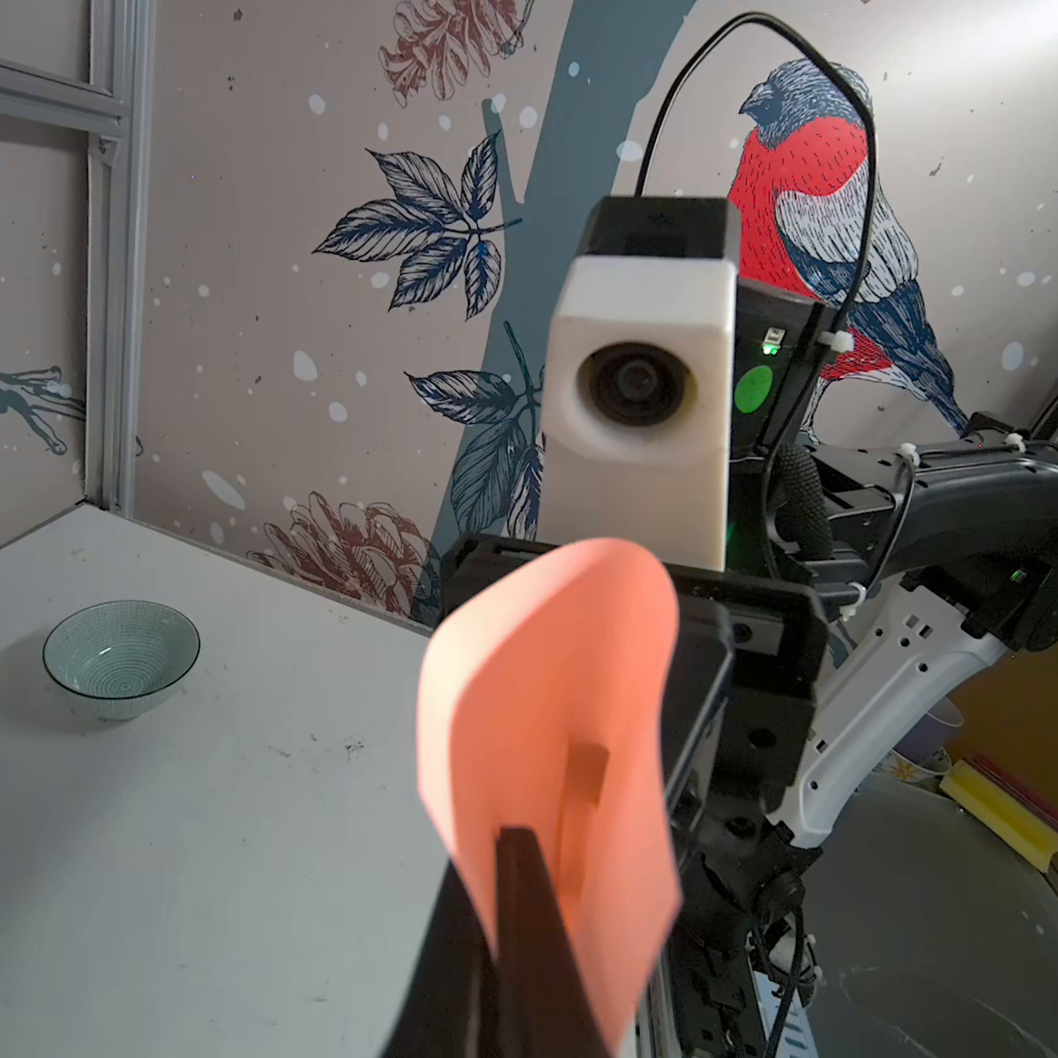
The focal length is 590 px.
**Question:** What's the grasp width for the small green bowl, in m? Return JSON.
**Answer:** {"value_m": 0.10}

